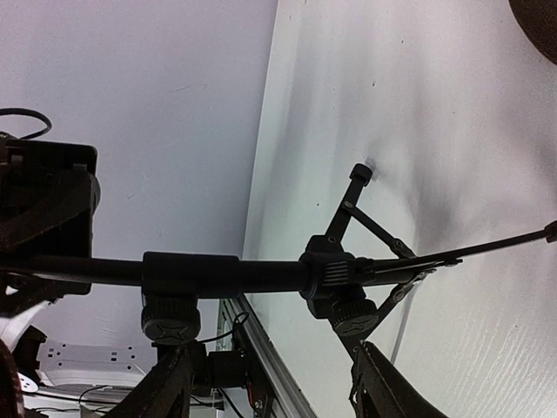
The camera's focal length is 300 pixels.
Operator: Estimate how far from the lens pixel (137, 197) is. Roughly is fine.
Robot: 20 inches
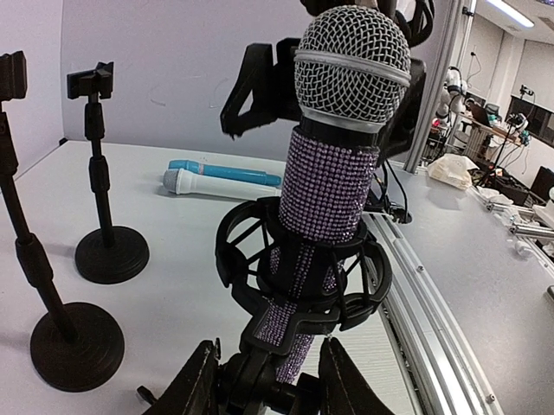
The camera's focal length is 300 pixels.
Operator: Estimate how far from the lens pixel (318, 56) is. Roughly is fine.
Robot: 4 inches
